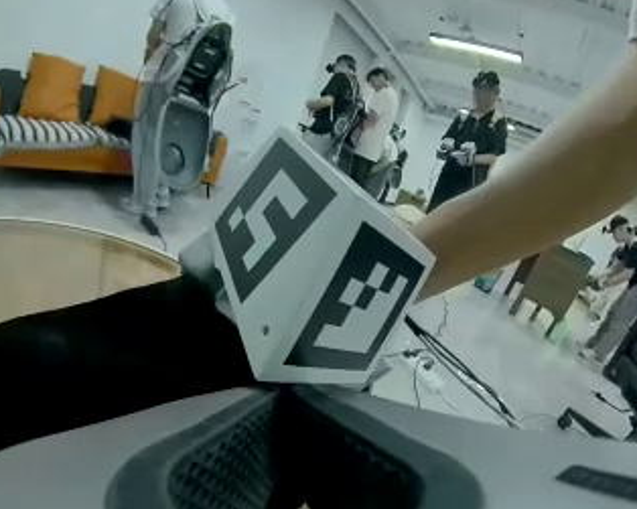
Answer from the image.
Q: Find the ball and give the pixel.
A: can't see any ball
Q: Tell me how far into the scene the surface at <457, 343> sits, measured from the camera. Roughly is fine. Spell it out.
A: one hundred seventy-five centimetres
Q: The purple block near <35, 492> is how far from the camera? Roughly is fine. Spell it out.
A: not in this picture
